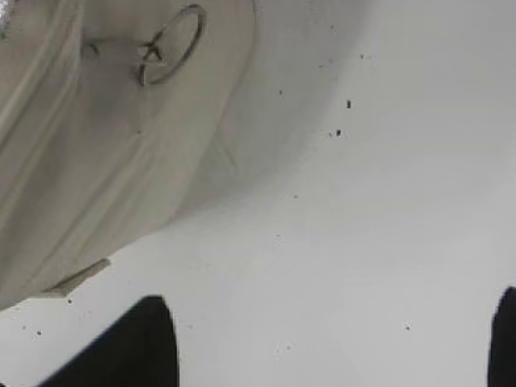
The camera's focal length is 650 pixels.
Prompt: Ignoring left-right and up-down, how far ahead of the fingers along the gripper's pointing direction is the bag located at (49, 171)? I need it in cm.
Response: 7.0 centimetres.

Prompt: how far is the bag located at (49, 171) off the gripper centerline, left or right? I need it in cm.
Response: 7.7 centimetres left.

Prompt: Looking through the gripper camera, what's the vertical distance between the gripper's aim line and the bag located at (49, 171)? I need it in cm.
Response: 0.9 centimetres up.

